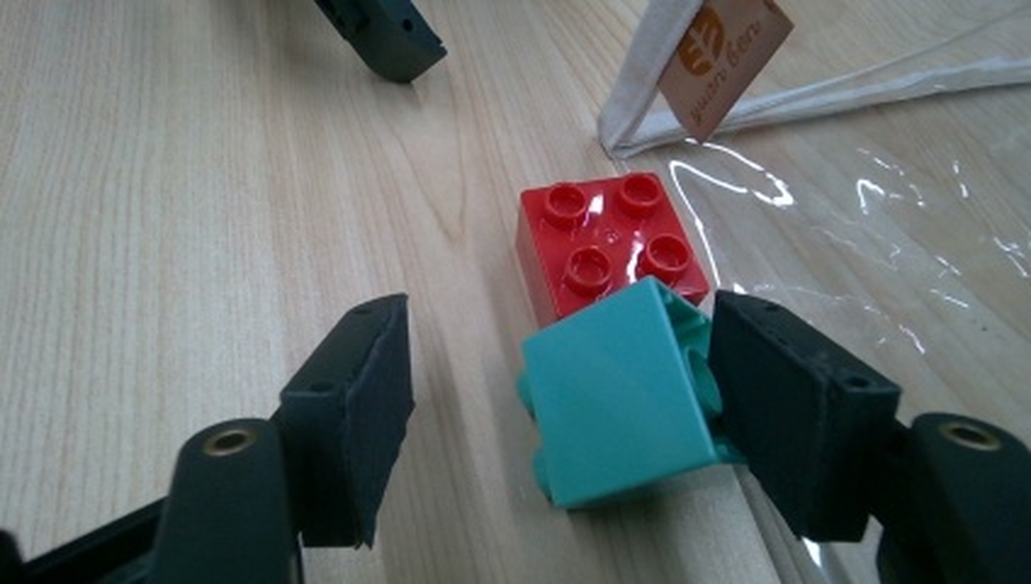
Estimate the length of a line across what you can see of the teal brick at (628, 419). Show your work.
Real span ≈ 3.0 cm
Endpoints: (596, 305), (647, 483)
Apparent span = √((647 - 596)² + (483 - 305)²) = 185 px
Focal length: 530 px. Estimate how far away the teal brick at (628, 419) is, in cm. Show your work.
Distance = focal length · real span / apparent span = 530 · 3.0 / 185 = 8.6 cm
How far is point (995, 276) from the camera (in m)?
0.132
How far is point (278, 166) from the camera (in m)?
0.137
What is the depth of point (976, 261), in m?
0.134
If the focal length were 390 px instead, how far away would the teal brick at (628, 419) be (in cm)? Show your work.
Distance = focal length · real span / apparent span = 390 · 3.0 / 185 = 6.3 cm
